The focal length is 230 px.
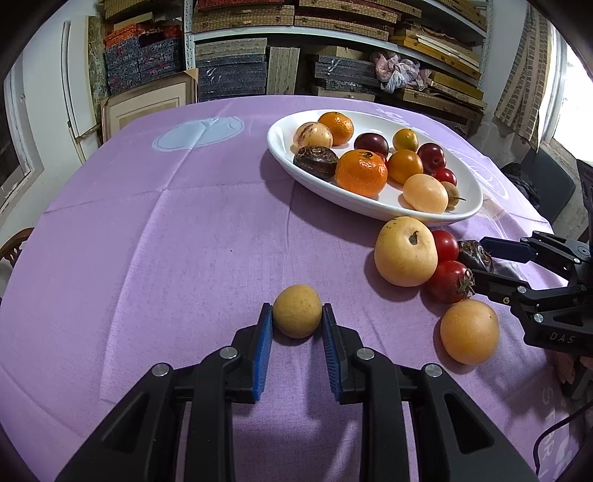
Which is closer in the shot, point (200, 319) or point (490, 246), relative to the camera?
point (200, 319)

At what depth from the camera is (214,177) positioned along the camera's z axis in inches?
8.75

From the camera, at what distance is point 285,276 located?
149mm

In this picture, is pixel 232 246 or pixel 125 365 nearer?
pixel 125 365

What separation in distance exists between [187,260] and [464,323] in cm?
18.7

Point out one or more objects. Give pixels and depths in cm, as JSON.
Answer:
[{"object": "purple cloth", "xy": [166, 229], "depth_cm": 17.0}, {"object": "small tan round fruit", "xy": [296, 311], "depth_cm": 11.0}]

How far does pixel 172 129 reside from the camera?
13.29 inches

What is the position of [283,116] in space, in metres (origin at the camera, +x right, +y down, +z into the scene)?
(-0.027, -0.256, 0.375)

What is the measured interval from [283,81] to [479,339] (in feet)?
4.545

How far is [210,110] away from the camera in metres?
0.418

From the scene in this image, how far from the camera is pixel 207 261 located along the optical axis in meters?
0.152

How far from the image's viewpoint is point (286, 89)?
1.065 m

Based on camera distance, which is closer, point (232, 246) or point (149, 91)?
point (232, 246)

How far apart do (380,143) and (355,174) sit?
8.3 cm

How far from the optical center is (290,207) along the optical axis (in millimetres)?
194

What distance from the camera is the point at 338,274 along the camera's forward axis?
0.499 ft

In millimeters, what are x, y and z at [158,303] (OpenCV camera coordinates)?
(-91, 34, 127)

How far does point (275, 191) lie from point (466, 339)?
0.636 ft
